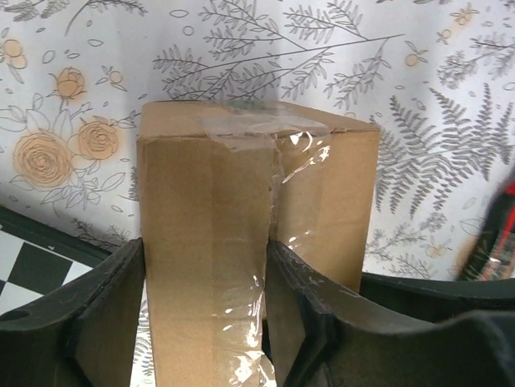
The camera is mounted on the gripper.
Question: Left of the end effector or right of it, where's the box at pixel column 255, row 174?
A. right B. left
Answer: A

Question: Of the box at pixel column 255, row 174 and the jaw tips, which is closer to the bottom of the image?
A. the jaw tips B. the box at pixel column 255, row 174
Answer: A

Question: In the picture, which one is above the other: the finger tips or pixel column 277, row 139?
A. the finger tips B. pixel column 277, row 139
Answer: B

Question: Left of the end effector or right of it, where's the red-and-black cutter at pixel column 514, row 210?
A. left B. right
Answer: B

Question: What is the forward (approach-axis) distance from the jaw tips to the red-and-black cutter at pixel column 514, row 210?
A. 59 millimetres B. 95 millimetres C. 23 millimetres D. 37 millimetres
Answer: B

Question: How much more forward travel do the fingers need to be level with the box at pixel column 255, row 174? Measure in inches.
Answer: 0.4 inches

